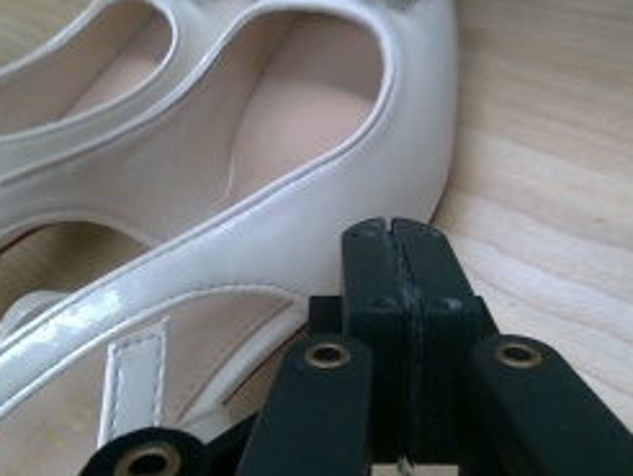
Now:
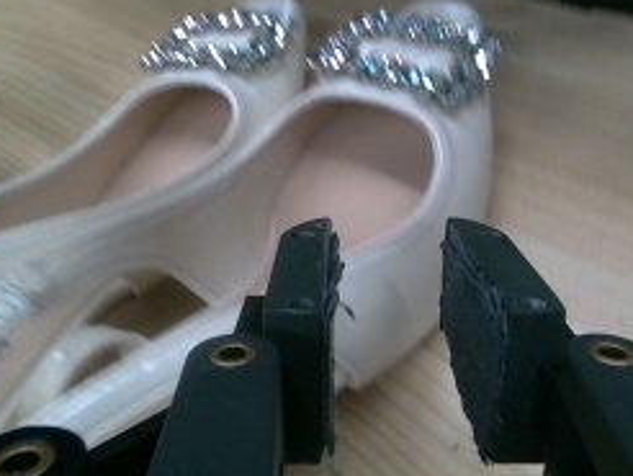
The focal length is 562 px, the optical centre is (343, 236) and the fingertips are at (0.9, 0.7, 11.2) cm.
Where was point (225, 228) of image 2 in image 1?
[171, 168]
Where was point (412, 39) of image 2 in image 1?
out of view
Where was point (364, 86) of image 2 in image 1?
out of view
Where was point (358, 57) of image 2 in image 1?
out of view
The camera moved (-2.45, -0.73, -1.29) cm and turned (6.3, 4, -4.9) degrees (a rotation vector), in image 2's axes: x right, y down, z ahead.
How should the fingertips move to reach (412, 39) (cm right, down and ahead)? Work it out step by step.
Match in image 1: out of view, so can't triangulate
Depth ≈ 18.5 cm
Right of the camera = (x - centre x) · depth / focal length = (412 - 343) · 18.5 / 562 = 2.3 cm
Down from the camera = (y - centre y) · depth / focal length = (39 - 236) · 18.5 / 562 = -6.5 cm
From the fingertips = (right, down, depth) - fingertips = (2.3, -6.5, 18.5) - (0.9, 0.7, 11.2) = (1.4, -7.2, 7.3) cm
Between the fingers? no
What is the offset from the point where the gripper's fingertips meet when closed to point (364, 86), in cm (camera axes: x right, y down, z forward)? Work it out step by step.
Match in image 1: out of view, so can't triangulate
Depth ≈ 17.9 cm
Right of the camera = (x - centre x) · depth / focal length = (364 - 343) · 17.9 / 562 = 0.7 cm
Down from the camera = (y - centre y) · depth / focal length = (86 - 236) · 17.9 / 562 = -4.8 cm
From the fingertips = (right, down, depth) - fingertips = (0.7, -4.8, 17.9) - (0.9, 0.7, 11.2) = (-0.2, -5.5, 6.7) cm
Between the fingers? no
